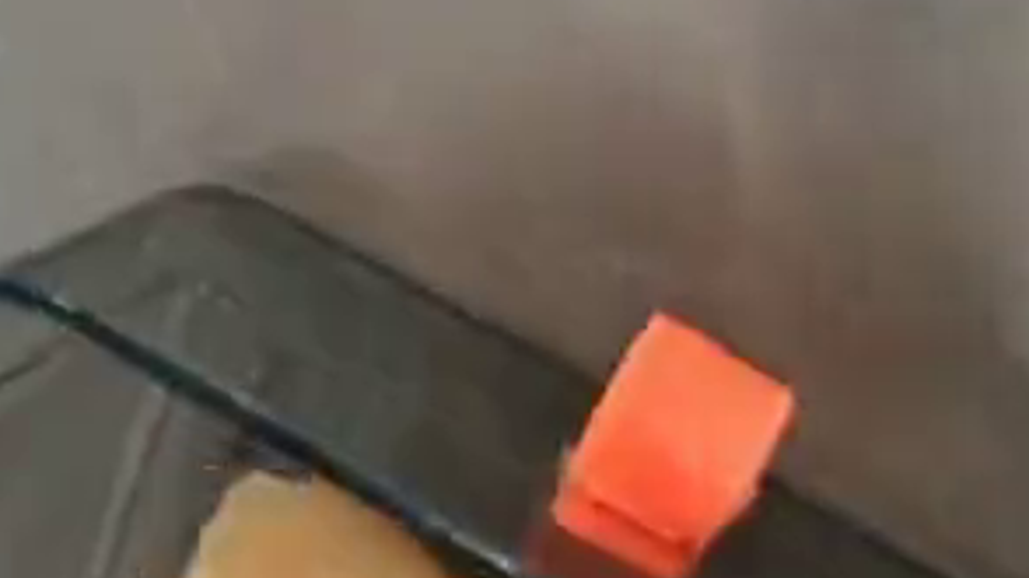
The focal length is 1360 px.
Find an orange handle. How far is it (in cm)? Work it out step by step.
Position in the image: (673, 443)
Edges: (611, 560), (732, 350)
Size in pixels = √((732 − 611)² + (560 − 350)²) = 242 px
True size ≈ 2.2 cm
Distance from the camera = focal length × true size ÷ size in pixels = 1360 × 2.2 ÷ 242 = 12.4 cm
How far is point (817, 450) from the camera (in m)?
0.143
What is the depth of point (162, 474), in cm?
17.4
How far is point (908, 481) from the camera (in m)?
0.141
